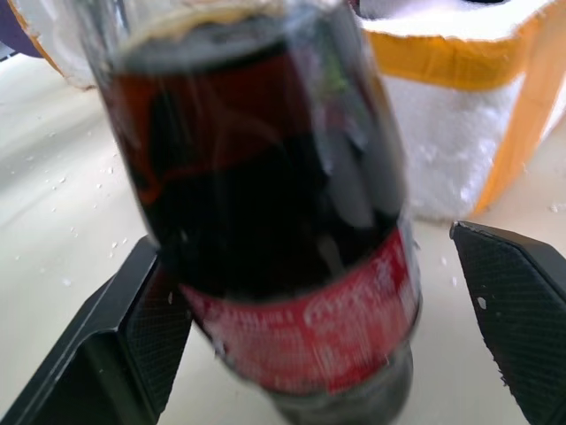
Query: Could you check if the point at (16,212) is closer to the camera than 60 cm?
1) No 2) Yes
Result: 2
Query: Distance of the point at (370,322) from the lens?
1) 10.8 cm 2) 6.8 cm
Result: 2
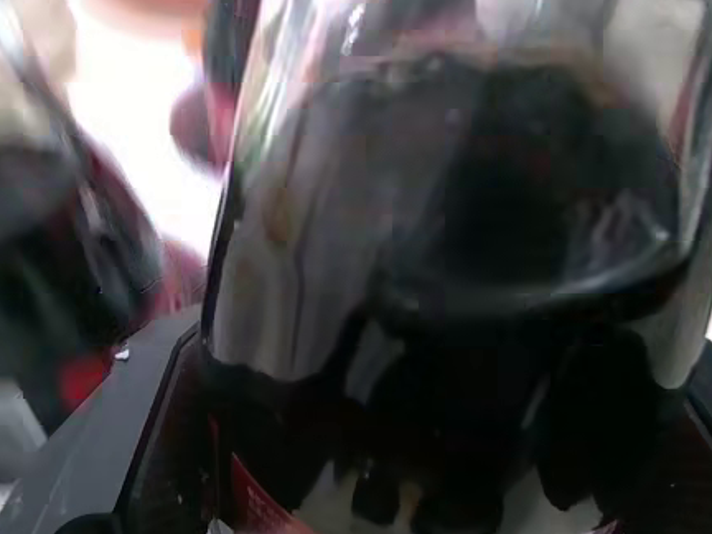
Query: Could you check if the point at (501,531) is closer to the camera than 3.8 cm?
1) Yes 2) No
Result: 2
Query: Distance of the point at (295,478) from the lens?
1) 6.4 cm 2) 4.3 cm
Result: 1
